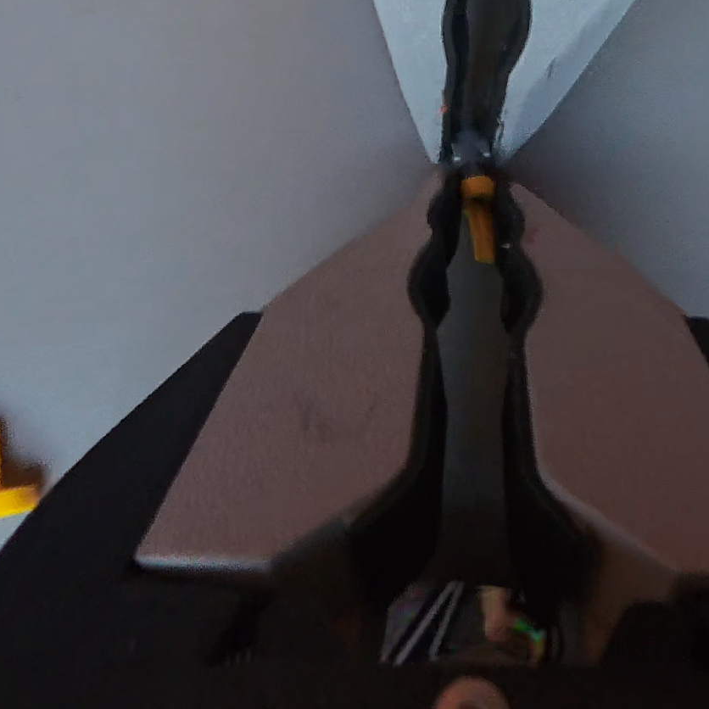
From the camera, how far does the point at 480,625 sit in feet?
0.49

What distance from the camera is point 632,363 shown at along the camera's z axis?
83 mm

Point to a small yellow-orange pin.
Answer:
(479, 217)

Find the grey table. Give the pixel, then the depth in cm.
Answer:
[17, 97], 14.5 cm

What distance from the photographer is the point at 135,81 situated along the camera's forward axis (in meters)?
0.15

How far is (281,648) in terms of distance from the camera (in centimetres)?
6.4

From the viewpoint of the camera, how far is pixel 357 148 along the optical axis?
148mm

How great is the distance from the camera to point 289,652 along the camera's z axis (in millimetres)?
64

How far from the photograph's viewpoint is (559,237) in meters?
0.10
